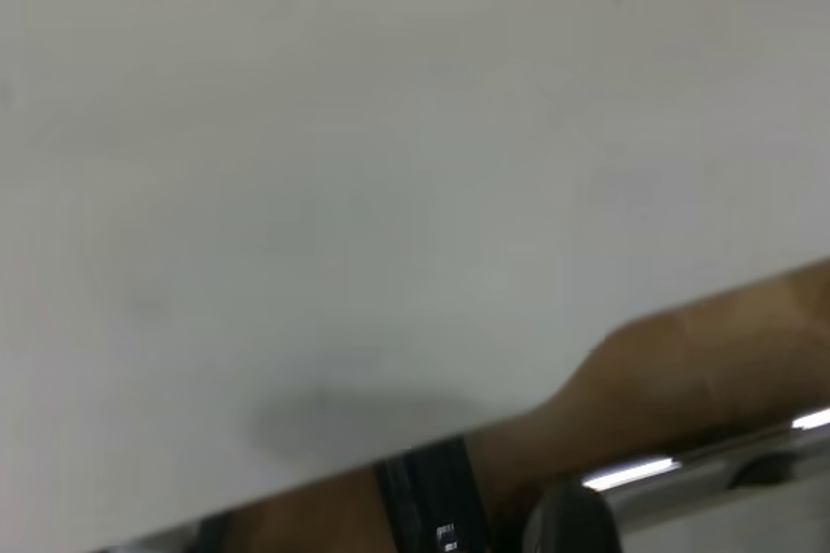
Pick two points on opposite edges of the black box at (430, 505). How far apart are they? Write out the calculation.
Real span ≈ 12.6 cm
Edge pixels: (389, 517), (476, 492)
Apparent span = √((476 - 389)² + (517 - 492)²) = 91 px
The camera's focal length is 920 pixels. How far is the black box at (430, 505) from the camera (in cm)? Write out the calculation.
Depth = focal length × real span / apparent span = 920 × 12.6 / 91 = 127.4 cm
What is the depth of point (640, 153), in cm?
42.7
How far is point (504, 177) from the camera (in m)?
0.42
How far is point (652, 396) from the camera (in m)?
1.39
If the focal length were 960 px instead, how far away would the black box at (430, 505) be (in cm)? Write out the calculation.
Depth = focal length × real span / apparent span = 960 × 12.6 / 91 = 132.9 cm
